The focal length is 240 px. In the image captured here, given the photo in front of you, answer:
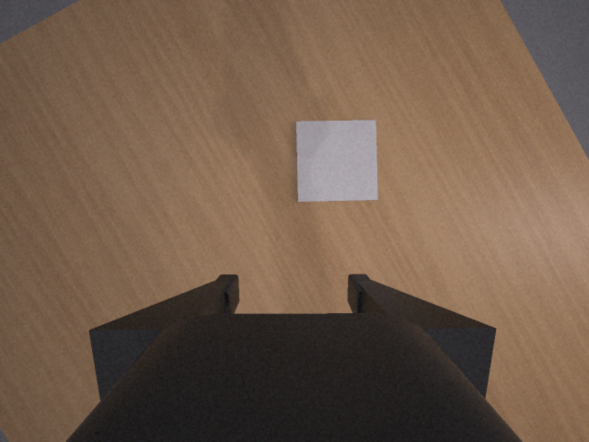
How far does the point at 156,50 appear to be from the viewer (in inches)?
11.92

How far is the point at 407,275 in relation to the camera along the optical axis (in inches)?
12.14

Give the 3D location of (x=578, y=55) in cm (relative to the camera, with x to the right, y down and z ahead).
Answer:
(127.8, -74.3, 109.2)

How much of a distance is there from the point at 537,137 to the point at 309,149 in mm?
294

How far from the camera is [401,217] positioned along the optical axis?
308 mm

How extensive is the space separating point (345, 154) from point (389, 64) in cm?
12.8

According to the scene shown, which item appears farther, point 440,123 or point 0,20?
point 0,20

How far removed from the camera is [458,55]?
0.309 meters

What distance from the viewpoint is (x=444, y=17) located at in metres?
0.309

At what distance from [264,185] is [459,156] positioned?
251 millimetres

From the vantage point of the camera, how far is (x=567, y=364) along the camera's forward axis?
12.28 inches

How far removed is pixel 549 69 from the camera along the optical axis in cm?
109.0

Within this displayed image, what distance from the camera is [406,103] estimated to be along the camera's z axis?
308 millimetres

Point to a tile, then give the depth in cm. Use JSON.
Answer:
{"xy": [337, 160], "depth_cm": 30.3}

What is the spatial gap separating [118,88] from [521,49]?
51.2cm

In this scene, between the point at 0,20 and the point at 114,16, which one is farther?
the point at 0,20

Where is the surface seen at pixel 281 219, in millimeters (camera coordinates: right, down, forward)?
(-17, -2, 306)
